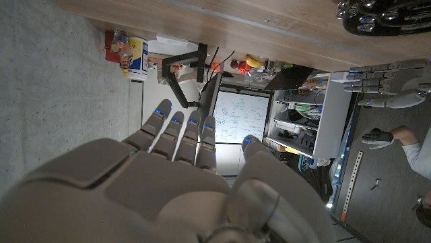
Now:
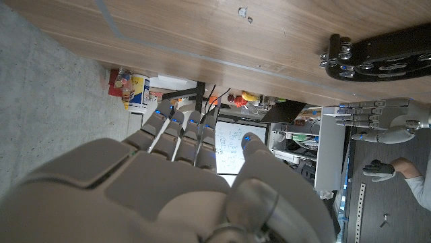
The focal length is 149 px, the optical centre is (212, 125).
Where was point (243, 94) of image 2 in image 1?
[247, 60]
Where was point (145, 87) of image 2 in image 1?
[144, 51]
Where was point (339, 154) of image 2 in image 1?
[341, 122]
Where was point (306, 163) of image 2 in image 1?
[307, 133]
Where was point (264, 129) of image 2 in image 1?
[267, 99]
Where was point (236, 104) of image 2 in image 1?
[240, 71]
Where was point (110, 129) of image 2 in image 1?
[111, 97]
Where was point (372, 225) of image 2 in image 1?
[363, 188]
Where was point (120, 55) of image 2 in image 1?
[113, 11]
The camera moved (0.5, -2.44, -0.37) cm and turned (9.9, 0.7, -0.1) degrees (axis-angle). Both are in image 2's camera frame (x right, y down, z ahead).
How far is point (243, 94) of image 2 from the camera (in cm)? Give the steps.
Same point in image 1: (247, 60)
Lens distortion: small, but non-square pixels can throw off triangulation
Estimated depth ≈ 97.9 cm
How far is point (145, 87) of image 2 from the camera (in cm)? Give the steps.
Same point in image 1: (144, 51)
Lens distortion: small, but non-square pixels can throw off triangulation
Estimated depth ≈ 92.1 cm
